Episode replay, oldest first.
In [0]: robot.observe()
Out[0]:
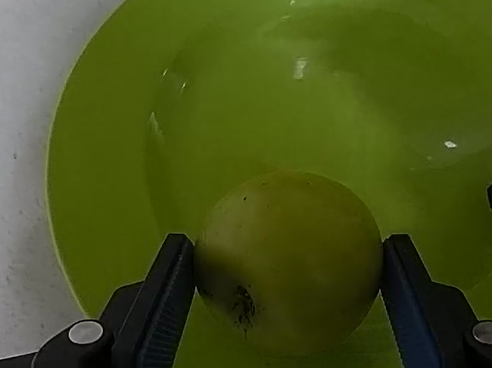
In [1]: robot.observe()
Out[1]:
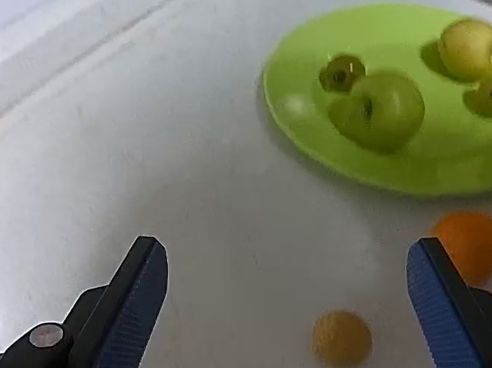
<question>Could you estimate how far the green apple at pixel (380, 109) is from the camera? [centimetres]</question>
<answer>Approximately 26.6 centimetres</answer>
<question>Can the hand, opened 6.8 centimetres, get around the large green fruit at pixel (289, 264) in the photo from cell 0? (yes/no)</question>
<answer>Yes</answer>
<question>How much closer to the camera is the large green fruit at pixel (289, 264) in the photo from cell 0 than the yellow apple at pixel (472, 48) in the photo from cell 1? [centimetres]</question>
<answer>22.2 centimetres</answer>
